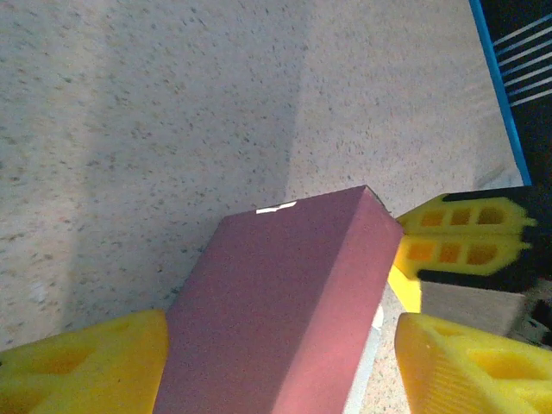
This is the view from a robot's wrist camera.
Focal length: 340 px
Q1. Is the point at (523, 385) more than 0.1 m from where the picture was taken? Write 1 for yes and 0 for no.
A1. 0

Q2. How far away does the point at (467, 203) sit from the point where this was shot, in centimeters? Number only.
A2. 14.5

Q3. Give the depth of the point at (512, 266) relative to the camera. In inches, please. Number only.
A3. 4.5

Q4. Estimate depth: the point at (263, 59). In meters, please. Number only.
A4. 0.284

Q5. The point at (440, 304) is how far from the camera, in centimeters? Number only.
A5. 13.3

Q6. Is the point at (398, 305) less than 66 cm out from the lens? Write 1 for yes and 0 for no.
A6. 1

